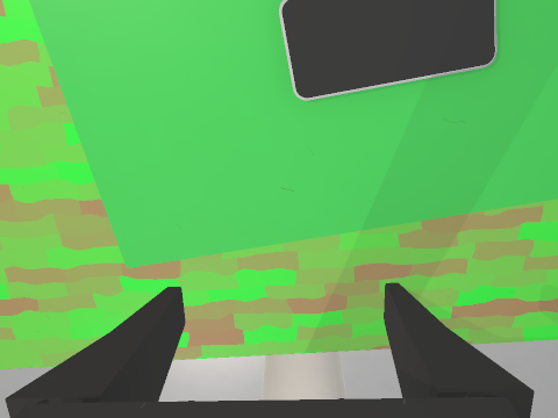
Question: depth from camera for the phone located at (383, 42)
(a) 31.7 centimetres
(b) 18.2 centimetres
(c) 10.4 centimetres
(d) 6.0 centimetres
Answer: a

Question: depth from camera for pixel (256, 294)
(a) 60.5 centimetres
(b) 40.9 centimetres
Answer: b

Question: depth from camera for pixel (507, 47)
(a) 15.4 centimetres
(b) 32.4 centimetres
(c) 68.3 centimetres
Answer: b

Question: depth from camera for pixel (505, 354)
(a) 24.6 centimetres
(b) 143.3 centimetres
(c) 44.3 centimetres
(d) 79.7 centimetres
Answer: b

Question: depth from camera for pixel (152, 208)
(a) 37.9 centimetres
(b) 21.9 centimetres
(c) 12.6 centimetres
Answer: a

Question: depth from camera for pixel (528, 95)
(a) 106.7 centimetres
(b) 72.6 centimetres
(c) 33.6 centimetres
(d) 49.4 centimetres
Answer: c

